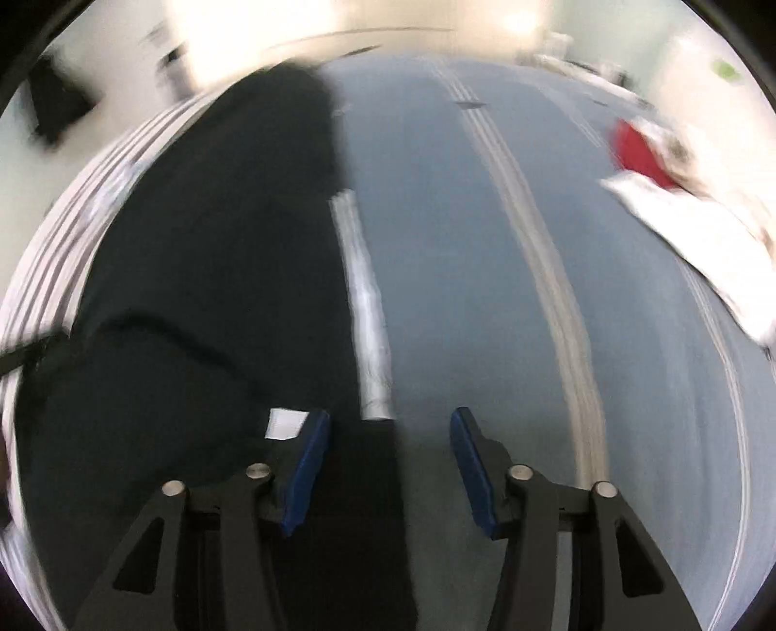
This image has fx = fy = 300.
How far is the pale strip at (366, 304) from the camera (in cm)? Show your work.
True span ≈ 1.6 cm
Edge pixels: (348, 307), (382, 302)
Span in the image = √((382 - 348)² + (307 - 302)²) = 34 px
Distance from the camera = focal length · true span / span in the image = 300 · 1.6 / 34 = 14.1 cm
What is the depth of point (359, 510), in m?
0.10
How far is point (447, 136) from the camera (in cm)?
20.3
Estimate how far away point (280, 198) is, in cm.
17.1
